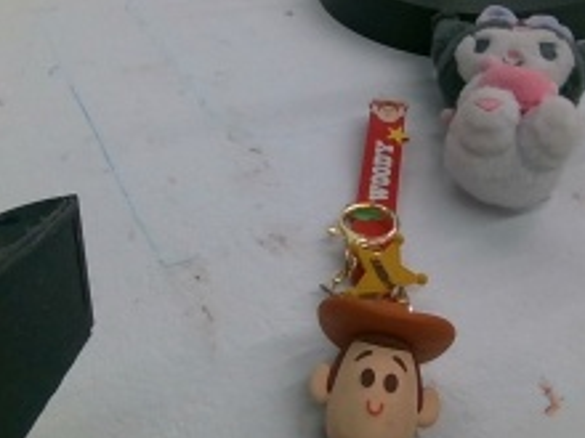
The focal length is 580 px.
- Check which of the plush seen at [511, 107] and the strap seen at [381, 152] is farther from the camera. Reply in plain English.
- Of the plush seen at [511, 107] and the strap seen at [381, 152], the more distant from the viewpoint is the strap.
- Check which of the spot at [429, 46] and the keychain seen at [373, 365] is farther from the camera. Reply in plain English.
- Of the spot at [429, 46] and the keychain seen at [373, 365], the more distant from the viewpoint is the spot at [429, 46].
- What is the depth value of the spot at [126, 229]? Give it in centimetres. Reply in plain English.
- The spot at [126, 229] lies at roughly 21.8 centimetres from the camera.
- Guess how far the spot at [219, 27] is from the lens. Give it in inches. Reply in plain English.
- From the viewpoint of this photo, the spot at [219, 27] is 13.3 inches away.
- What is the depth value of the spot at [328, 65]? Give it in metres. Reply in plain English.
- Along the camera's viewing axis, the spot at [328, 65] is 0.320 metres out.
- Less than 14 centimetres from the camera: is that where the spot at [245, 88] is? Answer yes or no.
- No.
